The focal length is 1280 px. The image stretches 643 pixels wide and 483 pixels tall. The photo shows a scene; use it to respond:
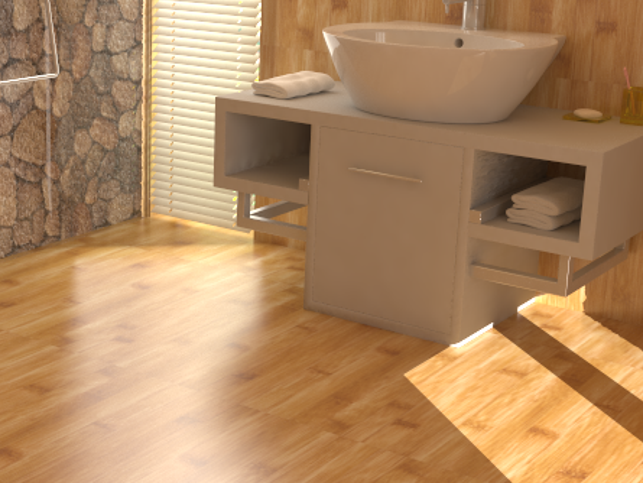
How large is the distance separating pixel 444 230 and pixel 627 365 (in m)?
0.57

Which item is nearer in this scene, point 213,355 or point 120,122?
point 213,355

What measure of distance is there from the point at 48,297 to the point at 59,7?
0.95 meters

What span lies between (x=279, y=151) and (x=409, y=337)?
79 centimetres

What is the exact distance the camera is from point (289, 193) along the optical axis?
142 inches

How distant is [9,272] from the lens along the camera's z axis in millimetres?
3846

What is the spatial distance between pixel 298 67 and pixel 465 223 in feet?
3.32

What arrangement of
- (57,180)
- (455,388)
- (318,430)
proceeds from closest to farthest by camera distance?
1. (318,430)
2. (455,388)
3. (57,180)

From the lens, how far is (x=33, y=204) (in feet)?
13.2

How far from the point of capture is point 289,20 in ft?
13.3

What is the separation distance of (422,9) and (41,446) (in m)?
1.82

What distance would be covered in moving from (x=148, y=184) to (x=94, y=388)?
158cm

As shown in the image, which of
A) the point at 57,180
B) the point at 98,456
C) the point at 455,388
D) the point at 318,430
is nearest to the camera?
the point at 98,456

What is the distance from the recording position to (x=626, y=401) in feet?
10.3

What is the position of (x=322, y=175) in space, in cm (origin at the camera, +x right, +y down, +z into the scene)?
(0, -18, 353)

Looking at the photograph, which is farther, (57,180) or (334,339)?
(57,180)

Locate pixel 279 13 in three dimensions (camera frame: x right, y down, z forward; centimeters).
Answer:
(-13, -72, 408)

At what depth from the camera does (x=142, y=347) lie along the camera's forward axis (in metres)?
3.29

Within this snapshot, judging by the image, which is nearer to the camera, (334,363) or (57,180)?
(334,363)

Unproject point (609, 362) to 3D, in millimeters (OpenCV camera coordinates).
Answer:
(730, 308, 3379)

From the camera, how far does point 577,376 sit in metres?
3.27

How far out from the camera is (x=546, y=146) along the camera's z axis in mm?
3169

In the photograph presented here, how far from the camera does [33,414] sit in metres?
2.86
